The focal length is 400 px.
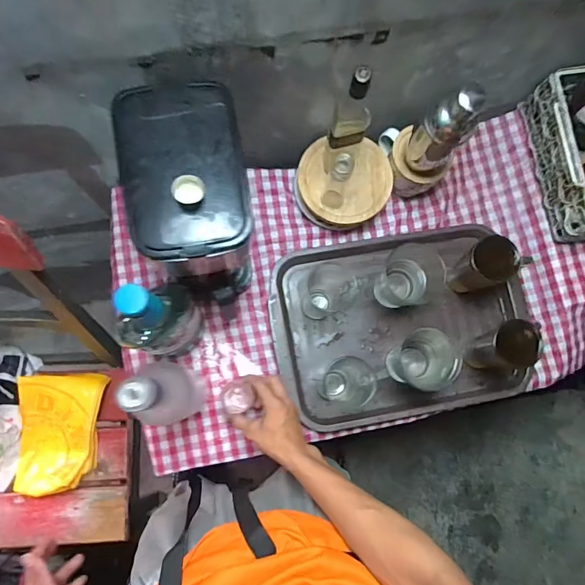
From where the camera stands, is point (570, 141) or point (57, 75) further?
point (570, 141)

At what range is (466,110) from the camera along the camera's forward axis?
0.55 meters

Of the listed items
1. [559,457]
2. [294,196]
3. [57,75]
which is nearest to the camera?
[57,75]

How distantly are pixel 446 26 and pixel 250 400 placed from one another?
56.1 centimetres

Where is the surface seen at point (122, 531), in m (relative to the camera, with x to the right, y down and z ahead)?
(-0.361, 0.509, 0.782)

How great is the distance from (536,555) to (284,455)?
1239 millimetres

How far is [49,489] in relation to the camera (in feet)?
2.50

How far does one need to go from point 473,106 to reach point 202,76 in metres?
0.34

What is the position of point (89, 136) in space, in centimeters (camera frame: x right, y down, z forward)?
(-29.4, -21.9, 60.1)

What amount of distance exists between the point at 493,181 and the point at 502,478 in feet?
3.38

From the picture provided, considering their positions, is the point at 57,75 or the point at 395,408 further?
the point at 395,408

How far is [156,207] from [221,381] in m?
0.31

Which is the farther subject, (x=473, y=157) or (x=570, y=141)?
(x=473, y=157)

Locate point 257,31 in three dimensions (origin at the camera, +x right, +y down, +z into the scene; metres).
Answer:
(-0.043, -0.296, 0.506)

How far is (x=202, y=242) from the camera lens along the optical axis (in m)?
0.44

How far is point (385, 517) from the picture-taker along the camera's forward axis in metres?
0.41

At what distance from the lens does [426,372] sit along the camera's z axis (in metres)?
0.63

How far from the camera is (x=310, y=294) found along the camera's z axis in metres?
0.68

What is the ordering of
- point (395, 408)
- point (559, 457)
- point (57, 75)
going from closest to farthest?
point (57, 75) < point (395, 408) < point (559, 457)

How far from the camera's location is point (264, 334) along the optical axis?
65.8 centimetres

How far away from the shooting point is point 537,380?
0.69 m

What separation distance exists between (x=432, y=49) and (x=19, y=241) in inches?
23.47

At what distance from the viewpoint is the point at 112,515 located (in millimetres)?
792
